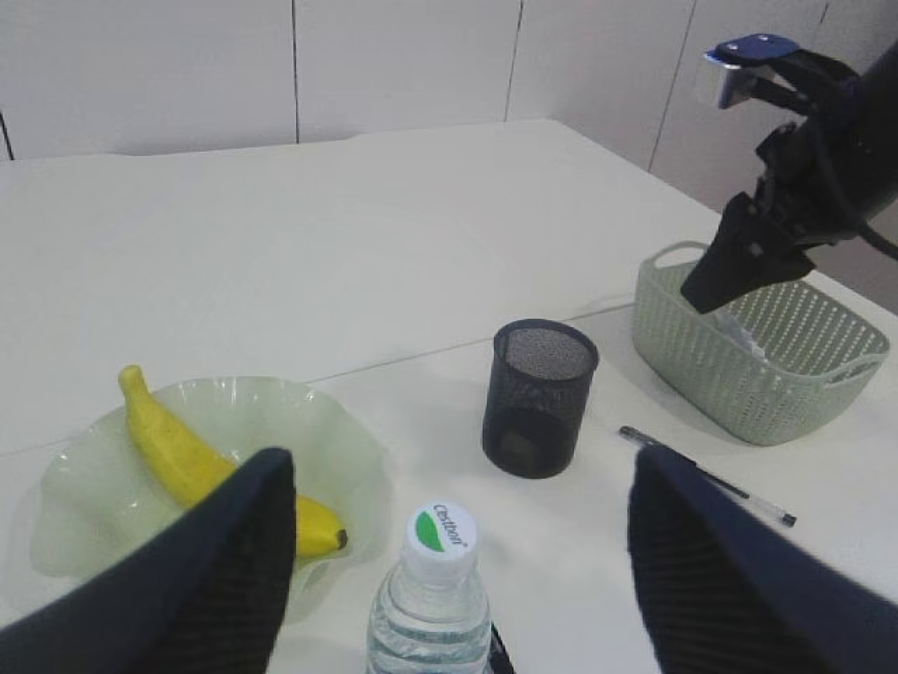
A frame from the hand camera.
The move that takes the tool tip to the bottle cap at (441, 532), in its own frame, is 0.7 centimeters left, 11.9 centimeters down and 13.9 centimeters forward.
